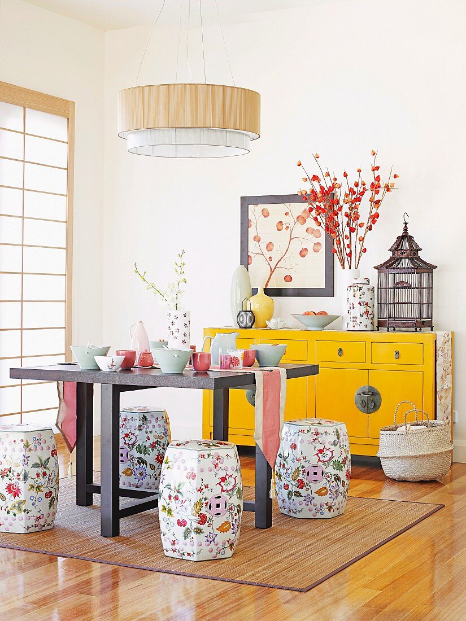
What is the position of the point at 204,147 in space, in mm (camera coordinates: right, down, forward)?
(-142, -804, 4094)

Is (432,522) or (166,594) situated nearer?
(166,594)

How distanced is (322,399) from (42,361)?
81.3 inches

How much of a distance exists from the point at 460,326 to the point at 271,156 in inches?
71.2

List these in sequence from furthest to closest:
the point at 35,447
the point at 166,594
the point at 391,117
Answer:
the point at 391,117 > the point at 35,447 > the point at 166,594

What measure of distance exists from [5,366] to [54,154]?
5.27ft

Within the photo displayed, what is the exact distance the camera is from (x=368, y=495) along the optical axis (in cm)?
443

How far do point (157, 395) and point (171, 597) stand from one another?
369cm

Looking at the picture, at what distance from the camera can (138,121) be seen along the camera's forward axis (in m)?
3.71

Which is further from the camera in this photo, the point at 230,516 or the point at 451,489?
the point at 451,489

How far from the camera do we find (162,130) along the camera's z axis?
3.78 metres

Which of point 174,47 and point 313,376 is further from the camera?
point 174,47

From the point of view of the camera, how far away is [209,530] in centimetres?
319

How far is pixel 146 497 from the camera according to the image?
4031 mm

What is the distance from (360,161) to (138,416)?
8.37 feet

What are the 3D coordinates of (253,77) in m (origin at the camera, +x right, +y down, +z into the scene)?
(0.15, -1.70, 6.05)

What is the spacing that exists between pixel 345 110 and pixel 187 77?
4.37ft

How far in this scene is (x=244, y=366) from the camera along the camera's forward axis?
12.4 feet

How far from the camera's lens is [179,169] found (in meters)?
6.32

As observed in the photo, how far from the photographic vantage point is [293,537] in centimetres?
357

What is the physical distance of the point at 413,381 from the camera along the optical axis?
506 centimetres

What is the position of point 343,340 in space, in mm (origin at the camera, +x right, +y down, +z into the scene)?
(699, 191, 5238)

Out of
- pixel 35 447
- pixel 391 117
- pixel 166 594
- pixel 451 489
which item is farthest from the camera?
pixel 391 117
